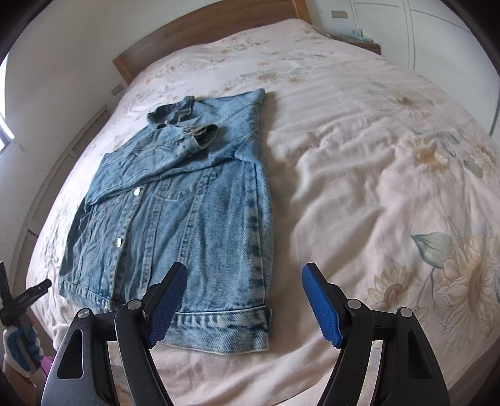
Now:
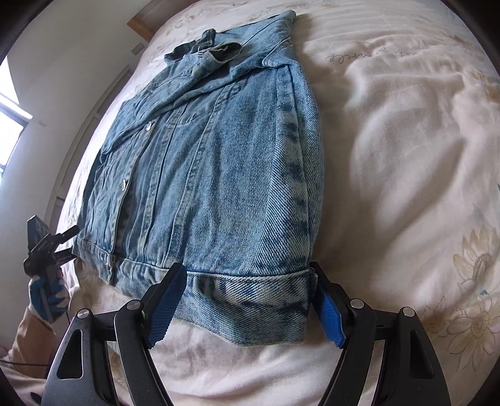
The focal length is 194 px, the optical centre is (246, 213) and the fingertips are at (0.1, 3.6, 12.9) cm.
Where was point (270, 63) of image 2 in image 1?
[241, 158]
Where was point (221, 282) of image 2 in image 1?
[213, 316]
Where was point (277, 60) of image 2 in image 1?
[246, 157]
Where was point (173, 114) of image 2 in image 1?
[160, 185]
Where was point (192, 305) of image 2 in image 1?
[190, 335]
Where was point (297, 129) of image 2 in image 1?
[257, 220]
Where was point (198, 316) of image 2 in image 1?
[196, 342]
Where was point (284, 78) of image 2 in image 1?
[250, 174]
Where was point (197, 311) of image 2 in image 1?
[195, 338]
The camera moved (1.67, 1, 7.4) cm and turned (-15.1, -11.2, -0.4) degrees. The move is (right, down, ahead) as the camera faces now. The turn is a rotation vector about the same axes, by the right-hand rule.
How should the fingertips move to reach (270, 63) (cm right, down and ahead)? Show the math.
In image 1: (241, 158)
Lens distortion: too large to triangulate
Estimated depth ≈ 15.0 cm
Right of the camera ≈ 2.4 cm
Down from the camera ≈ -15.0 cm
From the fingertips = (right, down, depth) - fingertips = (2.4, -15.0, 15.0) - (0.1, 3.6, 12.9) = (2.3, -18.6, 2.1) cm
Between the fingers? no
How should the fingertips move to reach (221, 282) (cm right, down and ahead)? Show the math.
In image 1: (213, 316)
Lens distortion: too large to triangulate
Estimated depth ≈ 9.9 cm
Right of the camera ≈ -1.3 cm
Down from the camera ≈ 3.7 cm
From the fingertips = (right, down, depth) - fingertips = (-1.3, 3.7, 9.9) - (0.1, 3.6, 12.9) = (-1.4, 0.1, -3.0) cm
Between the fingers? maybe
